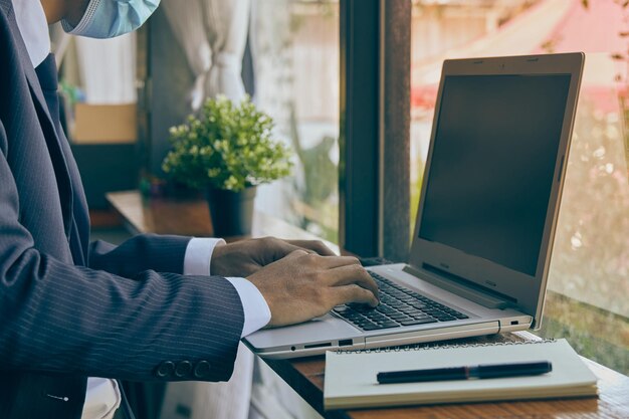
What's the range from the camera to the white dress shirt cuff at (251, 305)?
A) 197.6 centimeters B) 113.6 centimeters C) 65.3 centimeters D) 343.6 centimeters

B) 113.6 centimeters

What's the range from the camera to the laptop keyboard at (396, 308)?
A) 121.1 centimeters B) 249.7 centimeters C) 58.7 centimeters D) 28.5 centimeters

A) 121.1 centimeters

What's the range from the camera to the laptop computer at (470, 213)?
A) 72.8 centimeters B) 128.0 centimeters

B) 128.0 centimeters

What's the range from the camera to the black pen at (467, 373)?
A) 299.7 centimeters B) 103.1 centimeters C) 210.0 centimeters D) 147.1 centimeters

B) 103.1 centimeters

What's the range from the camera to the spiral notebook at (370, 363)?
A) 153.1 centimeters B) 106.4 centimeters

B) 106.4 centimeters

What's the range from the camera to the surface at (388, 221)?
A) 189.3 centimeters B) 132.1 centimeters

A) 189.3 centimeters

